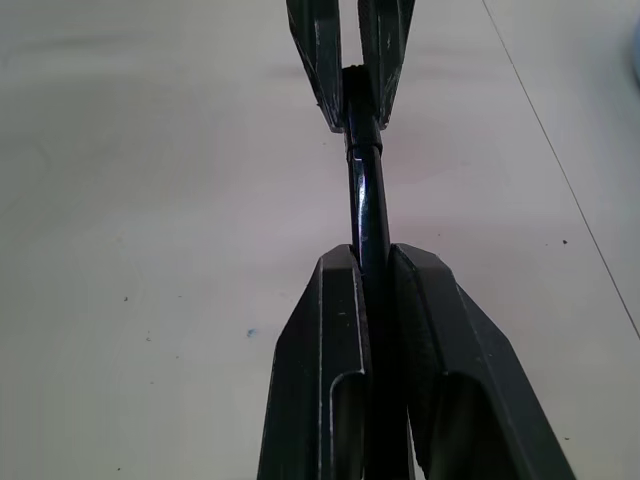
From the camera's point of view, is the spot at (415, 323) or the spot at (146, 358) farther away?
That would be the spot at (146, 358).

Which object has the greater depth, the spot at (586, 202) or the spot at (386, 56)?
That's the spot at (586, 202).

Find how much deeper the spot at (360, 67) is than the spot at (434, 446) in this image. Use metres.
About 0.052 meters.

